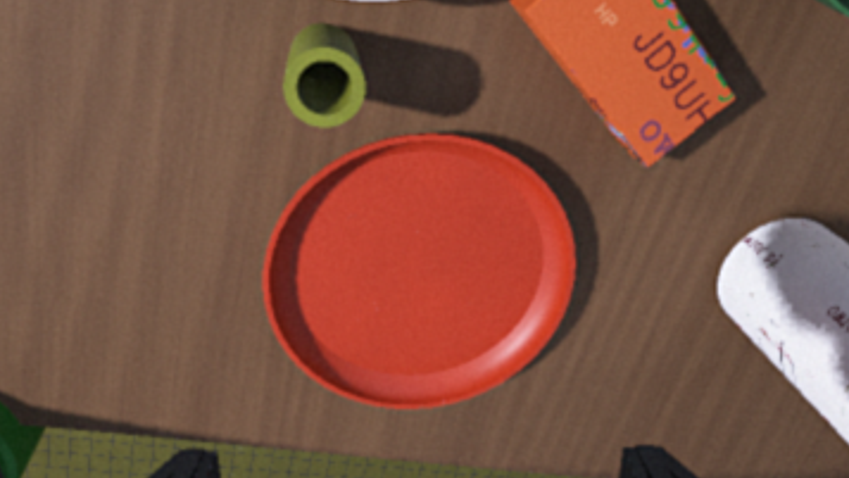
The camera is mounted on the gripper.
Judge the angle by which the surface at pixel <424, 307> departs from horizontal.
0°.

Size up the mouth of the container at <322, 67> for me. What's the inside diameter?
21 mm.

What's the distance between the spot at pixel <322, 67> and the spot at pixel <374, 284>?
111 mm.

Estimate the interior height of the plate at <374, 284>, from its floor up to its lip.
13 mm.

